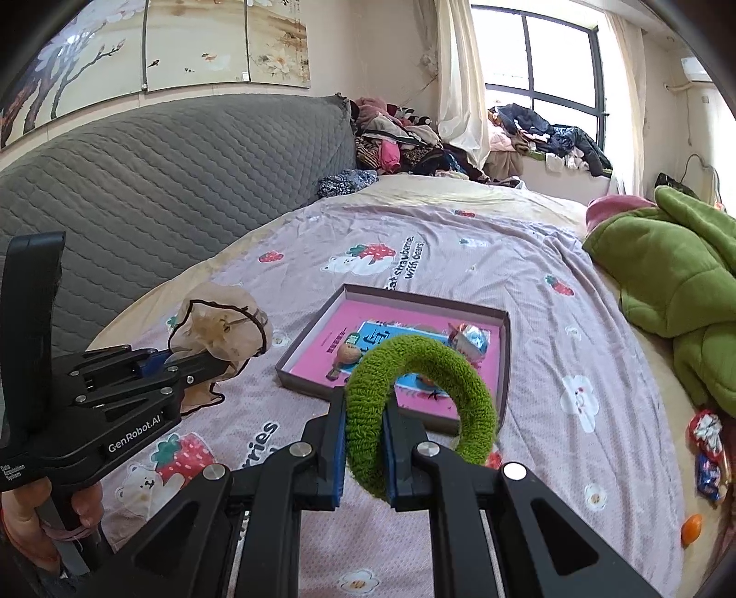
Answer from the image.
What's the range from the camera to the box near column 504, row 364?
1) 73.6 centimeters
2) 17.5 centimeters
3) 35.9 centimeters
4) 8.6 centimeters
3)
Distance of the scarf near column 221, row 327 from the lens?
1) 15.8 centimeters
2) 23.7 centimeters
1)
Where along the depth axis is the point at column 170, row 307, counting from the camera?
1) 54.1 centimeters
2) 28.6 centimeters
1)
i need the depth for the point at column 214, row 194
1) 250.4 centimeters
2) 447.7 centimeters
3) 140.1 centimeters
4) 78.4 centimeters
4)
Relative to the camera, is the point at column 507, row 113 farther off than the point at column 159, row 389?
1) Yes
2) No
1)
